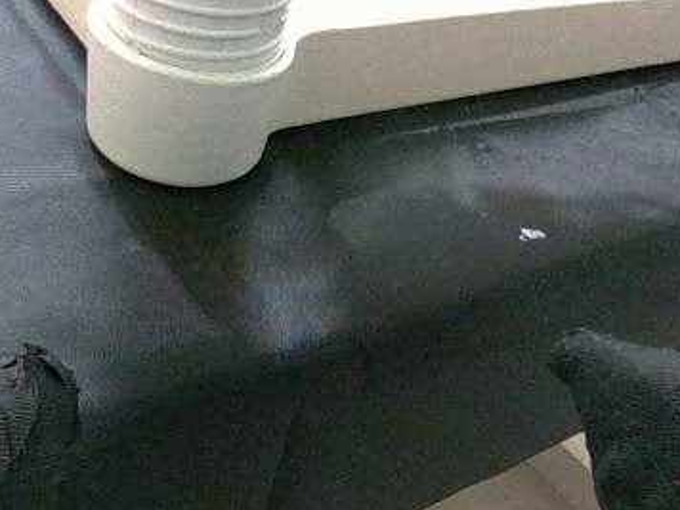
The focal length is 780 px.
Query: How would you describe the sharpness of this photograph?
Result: The image is somewhat soft and grainy, with little fine detail.
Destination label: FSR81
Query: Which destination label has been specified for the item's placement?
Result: FSR81
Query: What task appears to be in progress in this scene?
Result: Possibly handling black sheet material
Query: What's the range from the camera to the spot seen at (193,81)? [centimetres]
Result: 18.3 cm
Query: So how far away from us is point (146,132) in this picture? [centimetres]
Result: 19.5 cm
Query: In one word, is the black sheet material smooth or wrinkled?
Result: Wrinkled
